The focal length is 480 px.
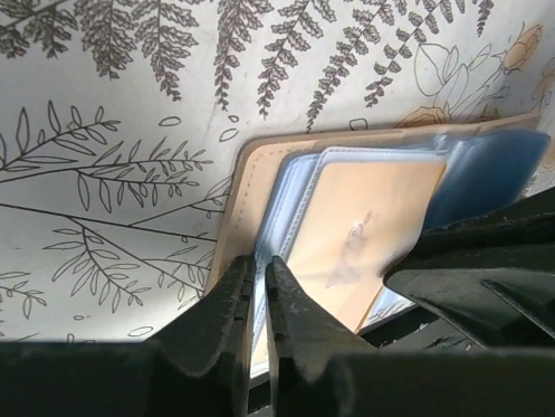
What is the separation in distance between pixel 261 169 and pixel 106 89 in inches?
1.93

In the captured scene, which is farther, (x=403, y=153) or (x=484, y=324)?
(x=484, y=324)

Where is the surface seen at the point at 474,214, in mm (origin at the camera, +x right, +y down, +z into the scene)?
(85, 2, 210)

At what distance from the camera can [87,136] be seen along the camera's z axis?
9.3 centimetres

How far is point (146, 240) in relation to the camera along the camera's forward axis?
12.2 centimetres

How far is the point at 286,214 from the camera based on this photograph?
142mm

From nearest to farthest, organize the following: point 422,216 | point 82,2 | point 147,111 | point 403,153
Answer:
point 82,2 < point 147,111 < point 403,153 < point 422,216

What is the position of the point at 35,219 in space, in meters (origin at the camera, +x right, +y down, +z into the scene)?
(-0.050, 0.002, 0.098)

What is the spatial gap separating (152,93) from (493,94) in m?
0.137

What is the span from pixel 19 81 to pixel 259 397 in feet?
0.654

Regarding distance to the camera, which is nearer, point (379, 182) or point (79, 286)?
point (79, 286)

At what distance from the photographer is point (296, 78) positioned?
117 millimetres

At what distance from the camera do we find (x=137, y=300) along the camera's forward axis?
13.4cm

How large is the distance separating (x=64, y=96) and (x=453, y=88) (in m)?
0.126

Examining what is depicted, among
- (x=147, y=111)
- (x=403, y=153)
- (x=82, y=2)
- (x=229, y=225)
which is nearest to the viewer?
(x=82, y=2)

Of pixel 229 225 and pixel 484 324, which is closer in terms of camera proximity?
pixel 229 225

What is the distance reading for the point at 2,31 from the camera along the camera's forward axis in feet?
0.240

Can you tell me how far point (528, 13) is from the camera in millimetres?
160

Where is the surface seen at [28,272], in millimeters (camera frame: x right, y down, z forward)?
(-56, 14, 105)

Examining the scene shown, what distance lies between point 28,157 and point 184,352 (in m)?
0.048

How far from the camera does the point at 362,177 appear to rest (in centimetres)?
15.1

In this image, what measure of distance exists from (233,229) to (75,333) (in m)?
0.051

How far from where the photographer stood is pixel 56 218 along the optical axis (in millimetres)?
101
